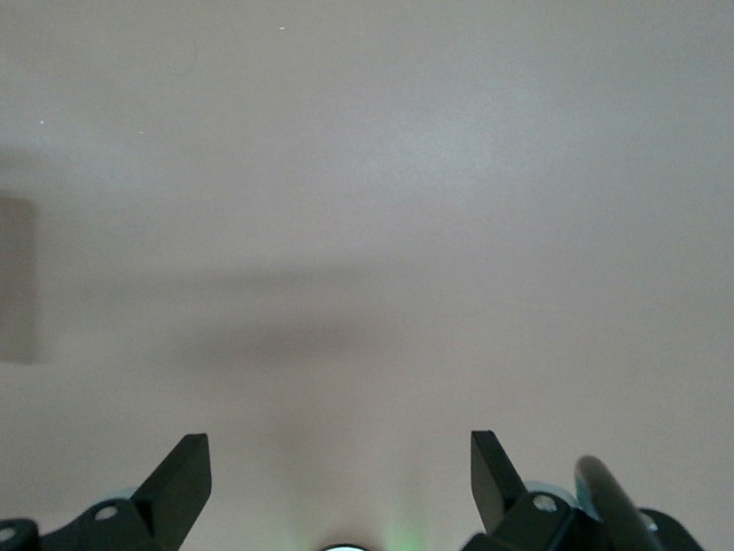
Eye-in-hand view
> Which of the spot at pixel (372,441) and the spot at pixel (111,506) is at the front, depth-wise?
spot at pixel (111,506)
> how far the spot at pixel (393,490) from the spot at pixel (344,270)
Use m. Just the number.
0.357
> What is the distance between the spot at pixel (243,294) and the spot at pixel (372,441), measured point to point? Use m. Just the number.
0.296
